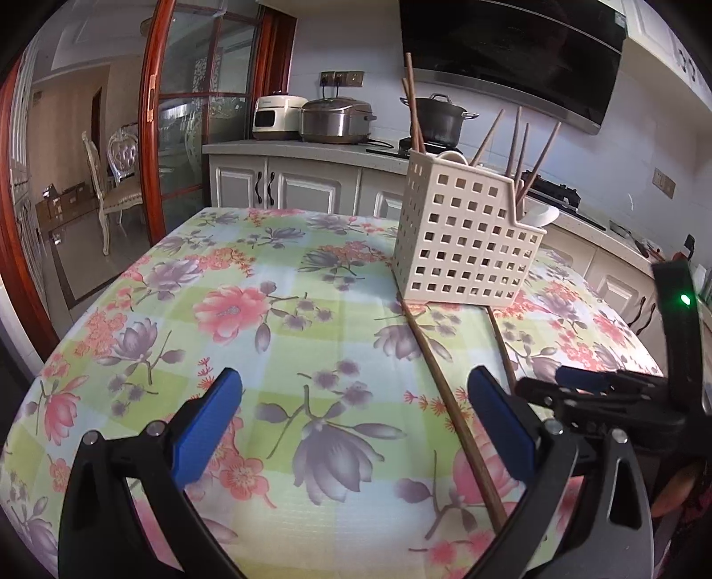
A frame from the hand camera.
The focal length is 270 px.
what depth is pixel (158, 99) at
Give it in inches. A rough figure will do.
~29 in
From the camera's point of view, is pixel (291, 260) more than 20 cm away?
Yep
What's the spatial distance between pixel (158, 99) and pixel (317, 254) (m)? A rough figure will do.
~1.19 m
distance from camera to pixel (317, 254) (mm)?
~356 mm
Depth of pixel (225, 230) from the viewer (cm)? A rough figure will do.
~40 cm
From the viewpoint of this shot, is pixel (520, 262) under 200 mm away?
Nope
